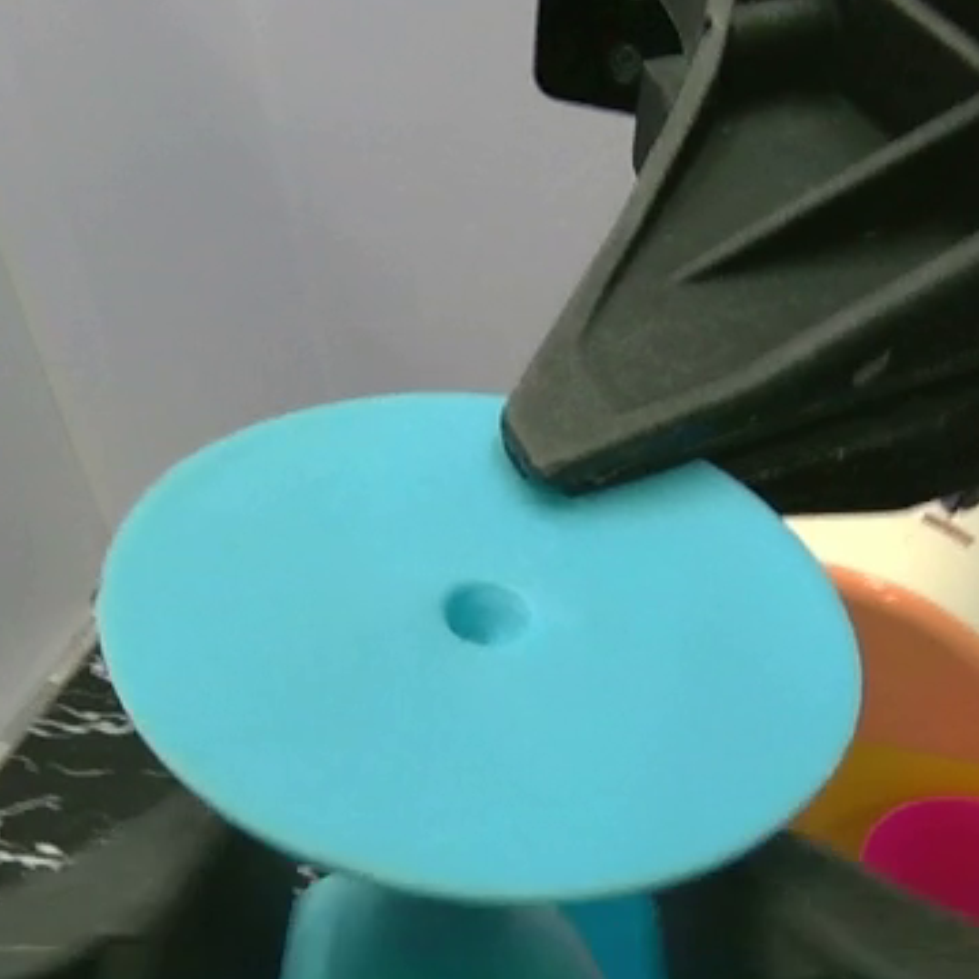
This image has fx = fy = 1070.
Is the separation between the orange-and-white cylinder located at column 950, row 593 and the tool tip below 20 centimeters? No
